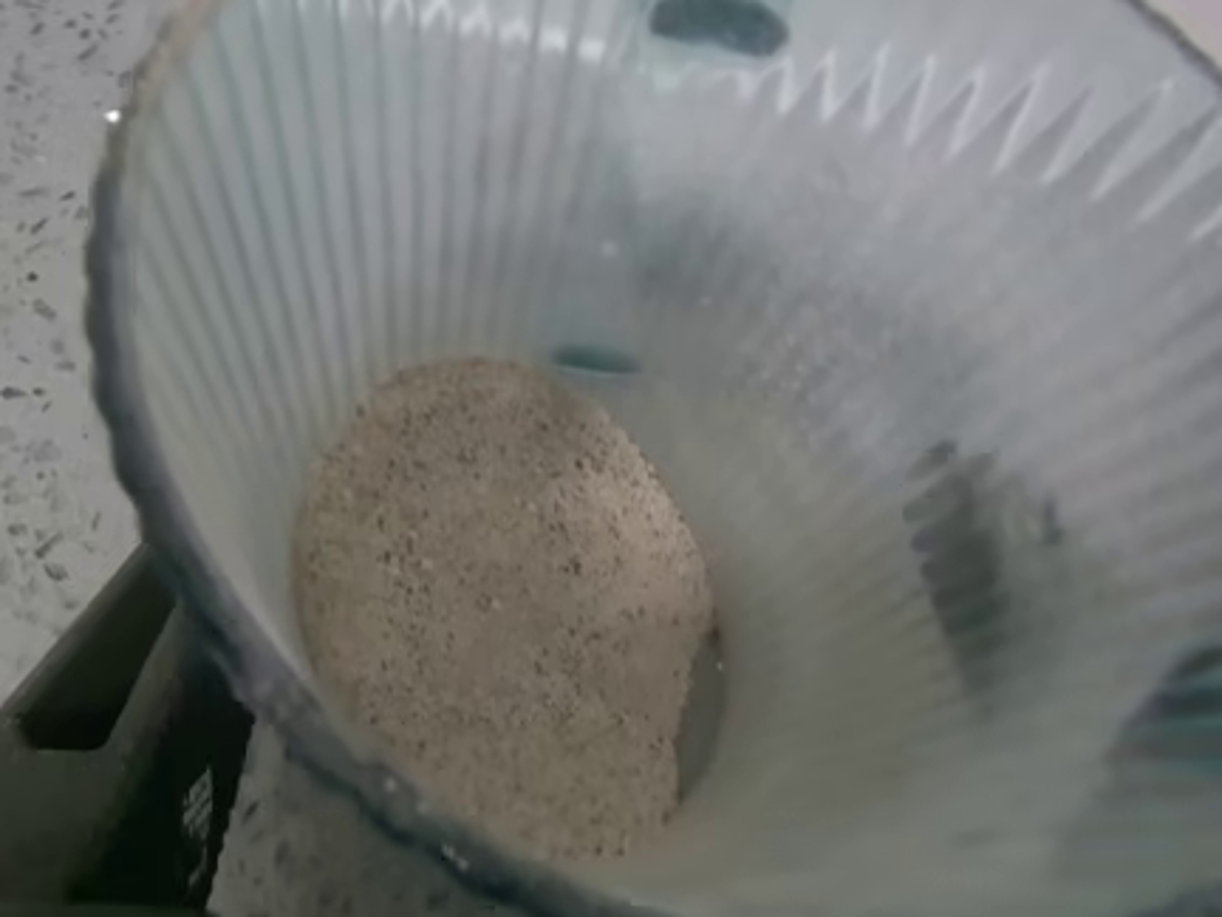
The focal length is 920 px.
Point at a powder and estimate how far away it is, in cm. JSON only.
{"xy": [499, 564], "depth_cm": 15.2}
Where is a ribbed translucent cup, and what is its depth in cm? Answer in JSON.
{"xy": [915, 244], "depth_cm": 12.5}
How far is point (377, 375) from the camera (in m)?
0.150
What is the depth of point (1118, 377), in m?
0.109
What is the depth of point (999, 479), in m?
0.119
